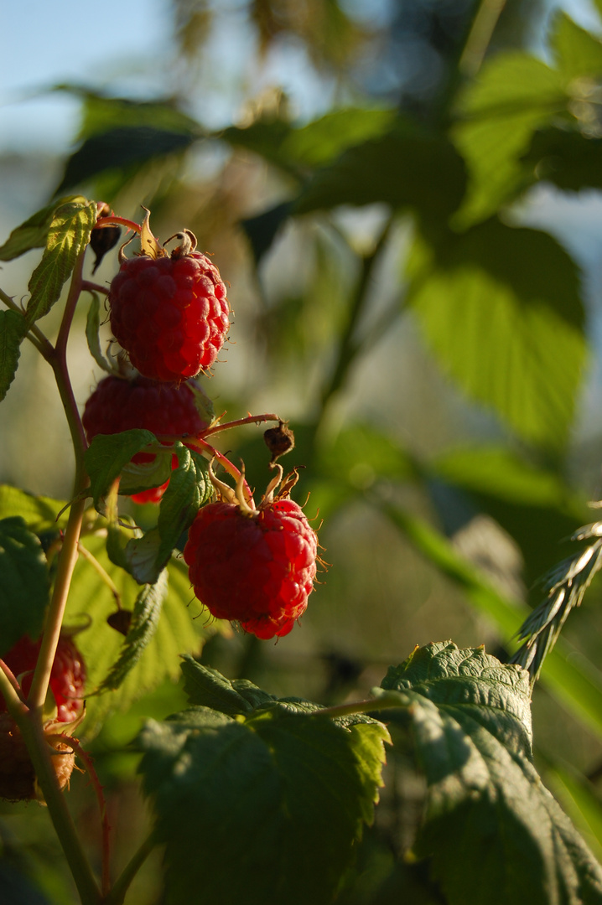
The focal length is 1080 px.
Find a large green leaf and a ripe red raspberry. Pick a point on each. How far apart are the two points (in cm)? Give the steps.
Large green leaf: at (505, 323), depth ~ 30.3 cm
Ripe red raspberry: at (252, 562), depth ~ 14.6 cm
Gap in the image plane ~ 8.2 cm
Depth gap = 30.3 - 14.6 = 15.7 cm
Straight-line distance = sqrt(gap in the image plane**2 + depth gap**2) = sqrt(8.2**2 + 15.7**2) = 17.7 cm
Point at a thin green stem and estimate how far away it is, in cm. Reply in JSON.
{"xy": [352, 321], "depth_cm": 28.0}
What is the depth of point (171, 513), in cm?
13.6
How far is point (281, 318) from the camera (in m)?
0.412
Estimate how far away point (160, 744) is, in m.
0.130
